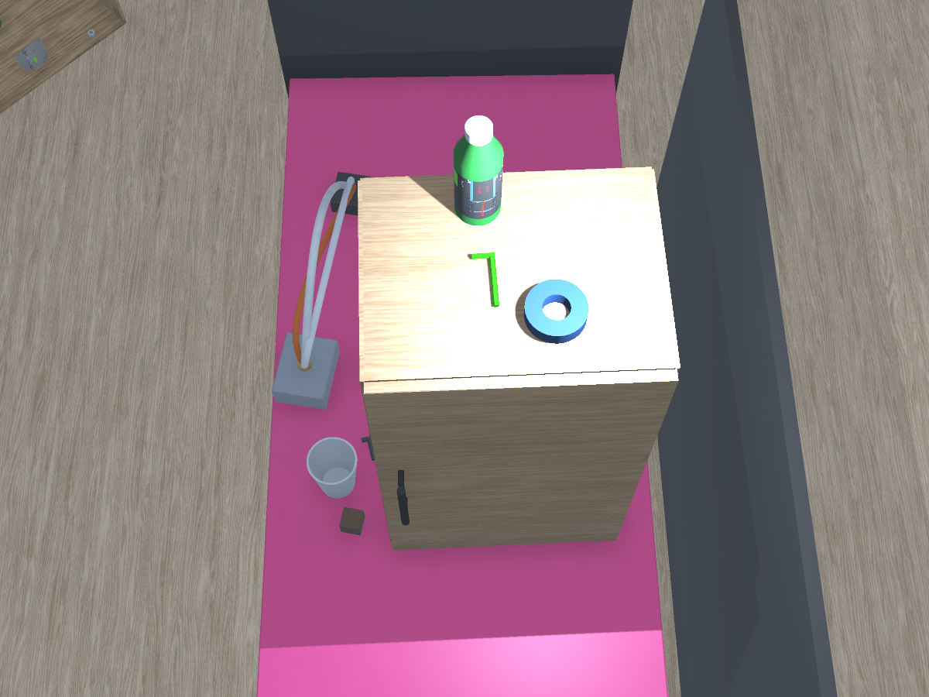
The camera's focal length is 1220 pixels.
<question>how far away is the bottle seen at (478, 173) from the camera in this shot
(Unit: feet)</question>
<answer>4.3 ft</answer>
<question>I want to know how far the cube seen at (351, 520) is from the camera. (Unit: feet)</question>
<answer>6.1 ft</answer>
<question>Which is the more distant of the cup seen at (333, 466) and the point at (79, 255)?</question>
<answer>The point at (79, 255)</answer>
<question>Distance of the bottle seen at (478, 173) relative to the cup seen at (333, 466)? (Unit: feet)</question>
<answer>2.5 ft</answer>
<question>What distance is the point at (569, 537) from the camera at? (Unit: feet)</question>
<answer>6.1 ft</answer>
